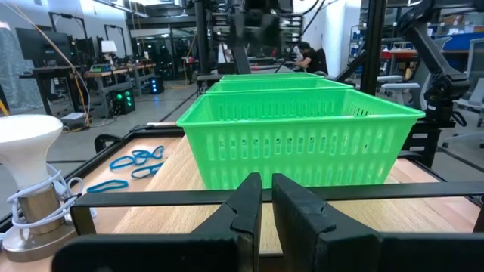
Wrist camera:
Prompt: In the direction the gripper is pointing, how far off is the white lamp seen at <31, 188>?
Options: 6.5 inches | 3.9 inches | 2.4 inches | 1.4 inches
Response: 6.5 inches

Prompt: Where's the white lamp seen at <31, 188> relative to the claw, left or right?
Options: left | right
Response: left

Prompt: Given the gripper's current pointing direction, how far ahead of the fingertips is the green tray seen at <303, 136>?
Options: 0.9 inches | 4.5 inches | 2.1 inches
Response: 4.5 inches

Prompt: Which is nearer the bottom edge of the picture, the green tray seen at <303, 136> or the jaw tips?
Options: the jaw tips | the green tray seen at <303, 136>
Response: the jaw tips

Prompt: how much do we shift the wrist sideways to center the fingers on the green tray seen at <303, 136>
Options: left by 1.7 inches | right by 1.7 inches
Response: right by 1.7 inches

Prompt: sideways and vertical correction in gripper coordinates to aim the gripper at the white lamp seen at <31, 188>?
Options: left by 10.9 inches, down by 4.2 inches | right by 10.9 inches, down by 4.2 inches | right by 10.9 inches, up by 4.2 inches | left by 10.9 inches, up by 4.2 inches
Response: left by 10.9 inches, down by 4.2 inches

